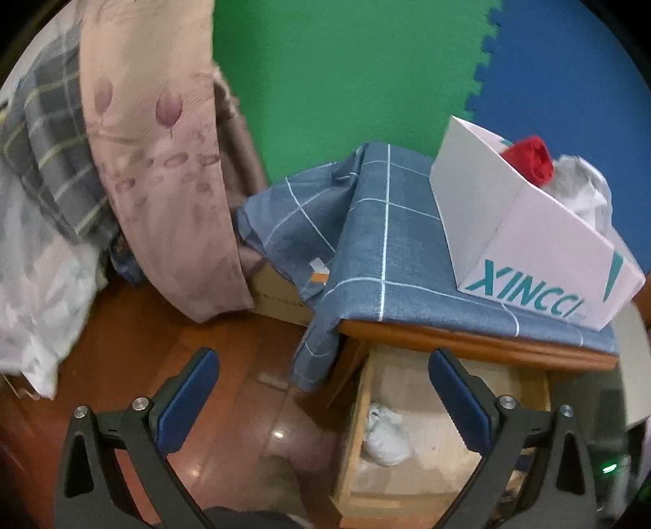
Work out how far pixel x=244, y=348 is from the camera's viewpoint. 63.5 centimeters.
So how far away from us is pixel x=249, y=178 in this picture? 55.9 centimeters.
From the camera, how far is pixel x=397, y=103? 41.3 centimeters.
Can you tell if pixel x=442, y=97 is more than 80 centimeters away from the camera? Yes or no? No.
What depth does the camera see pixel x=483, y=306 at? 18.3 centimeters.
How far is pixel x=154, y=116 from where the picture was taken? 31.6 centimeters.
